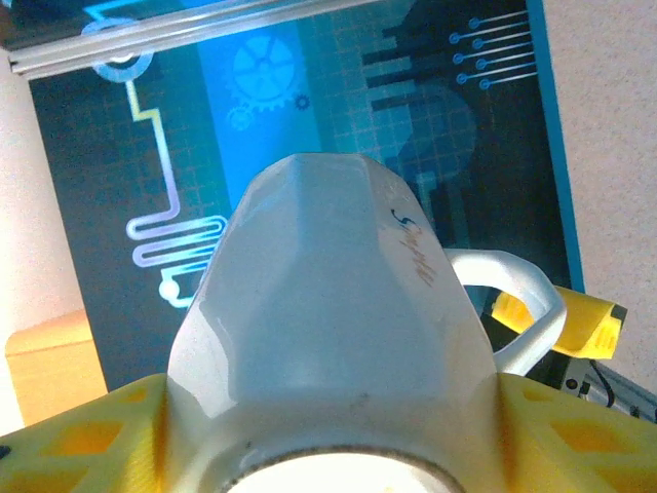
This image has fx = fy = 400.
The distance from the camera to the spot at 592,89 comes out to 56.9 cm.
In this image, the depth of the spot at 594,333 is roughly 16.4 cm.
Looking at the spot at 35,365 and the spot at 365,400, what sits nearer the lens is the spot at 365,400.
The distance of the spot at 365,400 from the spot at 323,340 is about 1.3 cm.
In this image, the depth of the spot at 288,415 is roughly 6.5 cm.
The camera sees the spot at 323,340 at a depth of 7.2 cm.
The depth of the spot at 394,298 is 8.2 cm.
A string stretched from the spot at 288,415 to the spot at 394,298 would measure 3.1 cm.
